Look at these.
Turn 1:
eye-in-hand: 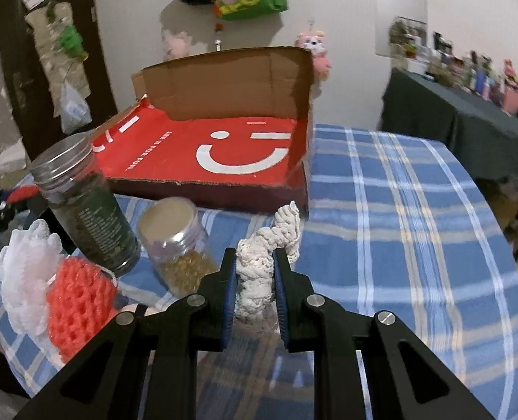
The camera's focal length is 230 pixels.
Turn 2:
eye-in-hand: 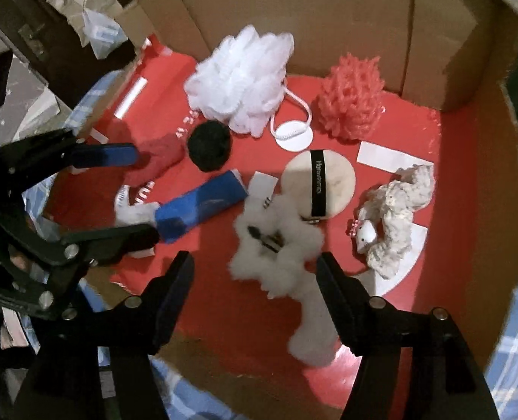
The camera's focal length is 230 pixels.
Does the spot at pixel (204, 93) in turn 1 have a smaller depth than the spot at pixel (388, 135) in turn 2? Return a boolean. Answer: false
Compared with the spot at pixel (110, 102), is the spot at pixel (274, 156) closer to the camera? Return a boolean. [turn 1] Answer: true
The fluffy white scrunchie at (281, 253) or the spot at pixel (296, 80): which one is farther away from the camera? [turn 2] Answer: spot at pixel (296, 80)
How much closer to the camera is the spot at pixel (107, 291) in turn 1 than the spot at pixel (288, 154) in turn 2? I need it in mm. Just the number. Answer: 57
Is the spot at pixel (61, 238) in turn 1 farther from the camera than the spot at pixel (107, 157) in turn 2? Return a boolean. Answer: true
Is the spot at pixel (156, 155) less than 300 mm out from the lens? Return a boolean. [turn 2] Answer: true
